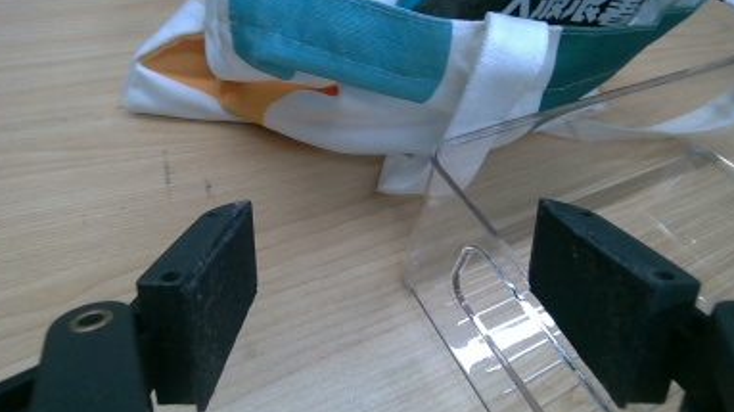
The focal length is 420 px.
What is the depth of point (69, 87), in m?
0.29
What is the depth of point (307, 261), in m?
0.21
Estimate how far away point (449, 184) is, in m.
0.14
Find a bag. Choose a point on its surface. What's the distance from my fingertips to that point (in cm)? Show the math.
Where the fingertips would meet: pixel (386, 231), depth ≈ 11.4 cm
Bag: pixel (296, 54), depth ≈ 16.7 cm
Ahead = object depth − fingertip depth = 16.7 − 11.4 = 5.3 cm
Right of the fingertips ≈ -3.2 cm
Down from the fingertips ≈ -6.7 cm
Straight-line distance = √(ahead² + right² + down²) = √(5.3² + (-3.2)² + (-6.7)²) = 9.1 cm
